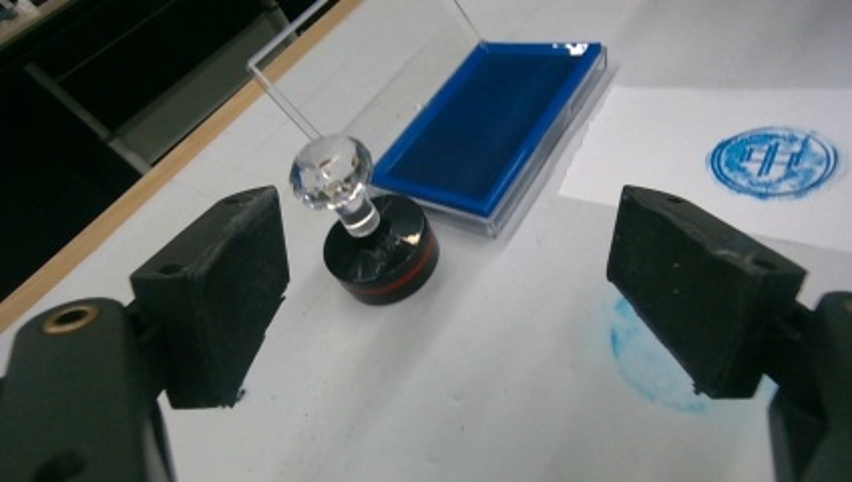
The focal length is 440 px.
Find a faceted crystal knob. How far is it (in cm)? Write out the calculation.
Location: (332, 165)
Edge pixels: (296, 193), (365, 183)
Size in pixels = sqrt((365 - 296)**2 + (193 - 183)**2) = 70 px
Physical size ~ 2.7 cm
Distance from the camera = focal length * physical size / size in pixels = 440 * 2.7 / 70 = 17.0 cm
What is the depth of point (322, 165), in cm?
16.8
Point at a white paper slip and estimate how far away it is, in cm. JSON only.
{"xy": [740, 149], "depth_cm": 19.1}
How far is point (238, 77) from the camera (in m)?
1.653
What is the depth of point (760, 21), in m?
0.236
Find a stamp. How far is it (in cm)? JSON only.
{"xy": [772, 163], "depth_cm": 18.1}
